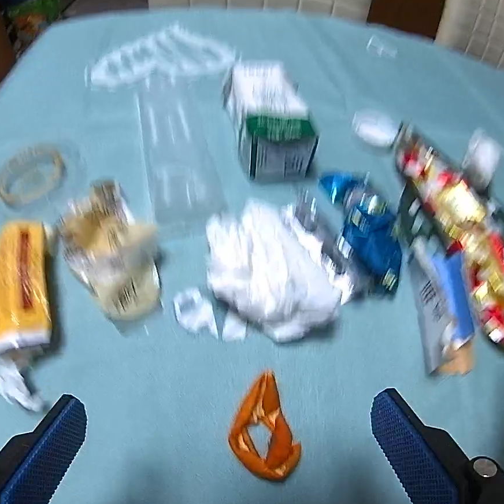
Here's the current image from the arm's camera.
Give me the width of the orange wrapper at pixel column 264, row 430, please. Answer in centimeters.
3.0 centimeters

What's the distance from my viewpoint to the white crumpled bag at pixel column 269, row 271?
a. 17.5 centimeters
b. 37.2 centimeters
a.

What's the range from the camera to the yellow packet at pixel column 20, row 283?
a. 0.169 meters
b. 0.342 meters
a.

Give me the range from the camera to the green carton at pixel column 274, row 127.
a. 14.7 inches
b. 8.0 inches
b.

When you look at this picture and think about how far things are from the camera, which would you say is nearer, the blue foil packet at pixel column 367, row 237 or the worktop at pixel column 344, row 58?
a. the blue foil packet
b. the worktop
a.

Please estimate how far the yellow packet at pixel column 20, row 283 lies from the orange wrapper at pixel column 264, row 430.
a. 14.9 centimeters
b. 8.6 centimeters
a.

